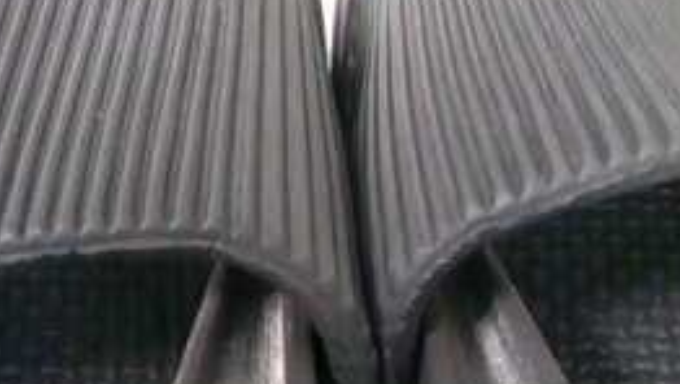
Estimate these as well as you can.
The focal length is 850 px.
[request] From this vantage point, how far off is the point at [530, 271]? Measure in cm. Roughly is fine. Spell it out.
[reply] Eleven centimetres
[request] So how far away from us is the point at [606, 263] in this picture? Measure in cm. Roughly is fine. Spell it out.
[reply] Eleven centimetres
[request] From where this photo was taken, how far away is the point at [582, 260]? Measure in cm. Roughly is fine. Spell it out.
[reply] Eleven centimetres
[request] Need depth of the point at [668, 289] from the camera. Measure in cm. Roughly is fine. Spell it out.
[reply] Eleven centimetres
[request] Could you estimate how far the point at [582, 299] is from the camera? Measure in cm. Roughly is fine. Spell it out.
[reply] Eleven centimetres
